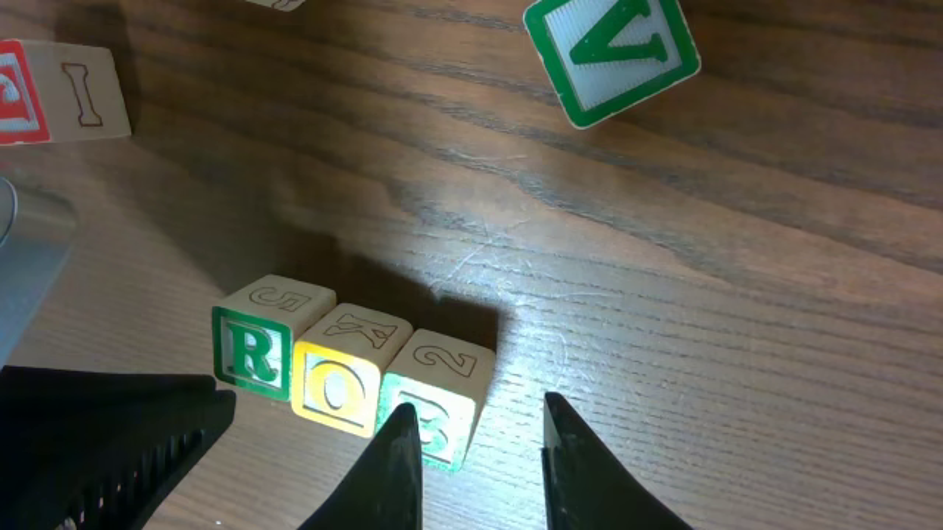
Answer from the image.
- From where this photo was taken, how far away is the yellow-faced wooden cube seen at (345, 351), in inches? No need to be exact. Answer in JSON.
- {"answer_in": 6}
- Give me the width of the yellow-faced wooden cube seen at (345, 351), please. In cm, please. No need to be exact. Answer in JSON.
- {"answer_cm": 3}
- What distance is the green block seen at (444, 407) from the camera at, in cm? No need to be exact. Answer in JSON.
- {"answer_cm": 14}
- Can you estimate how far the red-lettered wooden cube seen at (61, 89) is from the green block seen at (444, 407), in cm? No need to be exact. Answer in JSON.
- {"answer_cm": 16}
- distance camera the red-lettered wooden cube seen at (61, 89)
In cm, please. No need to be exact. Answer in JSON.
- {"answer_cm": 15}
